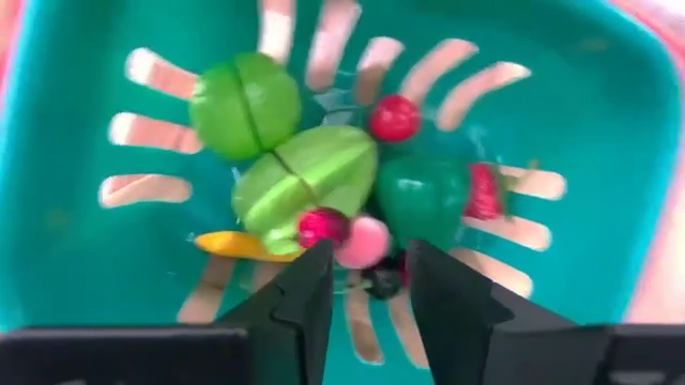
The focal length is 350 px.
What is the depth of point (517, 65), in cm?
14.6
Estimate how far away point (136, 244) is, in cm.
15.8
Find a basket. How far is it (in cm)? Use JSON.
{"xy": [103, 265], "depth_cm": 14.1}
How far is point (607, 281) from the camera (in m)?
0.14
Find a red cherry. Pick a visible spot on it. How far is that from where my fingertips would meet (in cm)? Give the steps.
Where the fingertips would meet: at (376, 256), depth ≈ 11.0 cm
Red cherry: at (396, 117), depth ≈ 17.9 cm
Forward = object depth - fingertip depth = 17.9 - 11.0 = 6.9 cm
Right of the fingertips ≈ 1.7 cm
Down from the fingertips ≈ -6.0 cm
Straight-line distance = √(forward² + right² + down²) = √(6.9² + 1.7² + (-6.0)²) = 9.3 cm
